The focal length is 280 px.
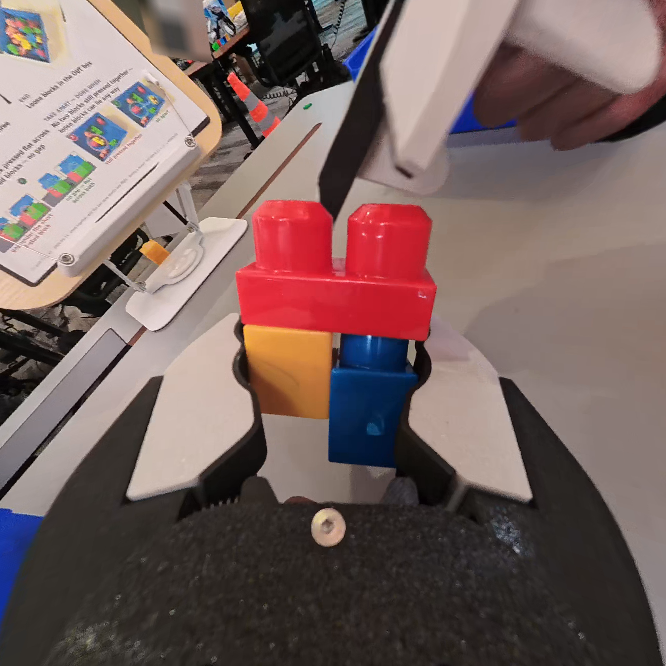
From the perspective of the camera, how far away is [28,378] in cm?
220.9

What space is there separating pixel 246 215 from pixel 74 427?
1.298 feet

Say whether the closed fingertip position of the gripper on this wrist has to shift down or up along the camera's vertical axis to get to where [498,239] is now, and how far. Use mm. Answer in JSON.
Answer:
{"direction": "up", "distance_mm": 70}

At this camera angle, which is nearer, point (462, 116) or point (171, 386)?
point (171, 386)

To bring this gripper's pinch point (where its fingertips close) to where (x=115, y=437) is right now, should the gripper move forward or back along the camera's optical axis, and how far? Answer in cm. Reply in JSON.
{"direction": "back", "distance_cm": 7.5}

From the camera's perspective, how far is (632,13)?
0.062m

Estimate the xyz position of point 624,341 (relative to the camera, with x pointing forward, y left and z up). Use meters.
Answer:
(0.164, -0.172, -0.005)

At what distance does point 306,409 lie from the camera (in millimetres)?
109

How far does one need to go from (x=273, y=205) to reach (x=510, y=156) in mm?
312

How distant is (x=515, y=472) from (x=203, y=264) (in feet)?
1.557

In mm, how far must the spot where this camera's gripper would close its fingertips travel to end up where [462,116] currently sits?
333

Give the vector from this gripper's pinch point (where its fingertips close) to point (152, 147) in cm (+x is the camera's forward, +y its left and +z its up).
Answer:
(18.9, 21.3, 21.1)

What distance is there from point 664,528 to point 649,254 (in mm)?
162

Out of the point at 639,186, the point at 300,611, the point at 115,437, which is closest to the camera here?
the point at 300,611

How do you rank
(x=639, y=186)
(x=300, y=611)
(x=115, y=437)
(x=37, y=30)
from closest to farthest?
(x=300, y=611)
(x=115, y=437)
(x=639, y=186)
(x=37, y=30)

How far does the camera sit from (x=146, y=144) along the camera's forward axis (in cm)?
33.0

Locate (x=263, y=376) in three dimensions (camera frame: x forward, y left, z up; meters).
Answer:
(0.104, 0.026, -0.016)

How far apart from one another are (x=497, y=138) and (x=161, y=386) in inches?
15.49

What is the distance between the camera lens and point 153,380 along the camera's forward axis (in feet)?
0.280

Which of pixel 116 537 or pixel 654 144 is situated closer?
pixel 116 537

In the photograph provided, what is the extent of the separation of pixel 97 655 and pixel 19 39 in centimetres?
50.9

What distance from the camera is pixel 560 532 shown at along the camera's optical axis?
52 millimetres

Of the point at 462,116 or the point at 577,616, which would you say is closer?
the point at 577,616

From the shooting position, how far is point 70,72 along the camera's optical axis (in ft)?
0.985

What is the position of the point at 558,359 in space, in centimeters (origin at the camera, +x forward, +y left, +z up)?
(17.4, -14.0, -1.7)

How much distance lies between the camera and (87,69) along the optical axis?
1.006ft

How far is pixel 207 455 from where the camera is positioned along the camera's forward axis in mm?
65
